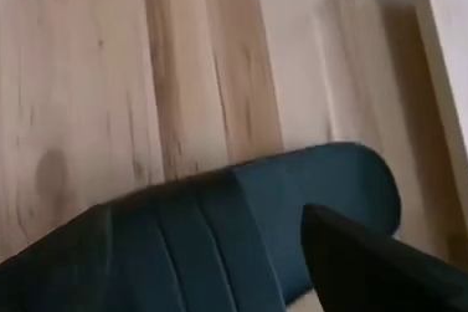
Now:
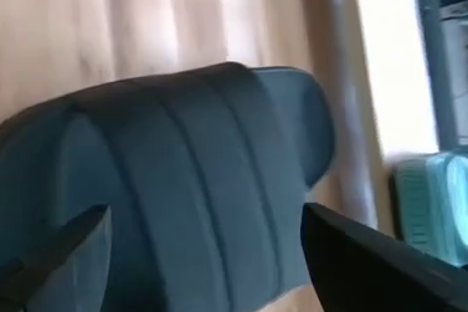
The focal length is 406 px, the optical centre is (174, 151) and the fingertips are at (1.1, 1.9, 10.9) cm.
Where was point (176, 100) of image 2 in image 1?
[164, 210]
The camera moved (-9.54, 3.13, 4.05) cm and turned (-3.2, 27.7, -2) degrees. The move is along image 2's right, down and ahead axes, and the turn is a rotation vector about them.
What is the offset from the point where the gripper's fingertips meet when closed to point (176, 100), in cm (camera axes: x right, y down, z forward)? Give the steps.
In image 1: (164, 210)
Lens distortion: small
With the camera's turn undone = (164, 210) rotated by (3.2, -27.7, 2) degrees = (-53, 189)
Disparity in x = -53 - 176 = -229 px
Pixels from centre = -53 - 174 = -227 px
Depth = (focal length * move right - pixels from centre * move ahead) / disparity = (406 * (-9.54) - (-227) * 4.05) / (-229) = (-3873.24 - (-919.35)) / (-229) = -2953.89 / (-229) = 12.9 cm
Right of the camera = (x - centre x) * depth / focal length = (176 - 174) * 12.9 / 406 = 0.1 cm
Down from the camera = (y - centre y) * depth / focal length = (100 - 151) * 12.9 / 406 = -1.6 cm
Offset = (right, down, depth) - fingertips = (0.1, -1.6, 12.9) - (1.1, 1.9, 10.9) = (-1.0, -3.5, 2.0) cm
Between the fingers? no
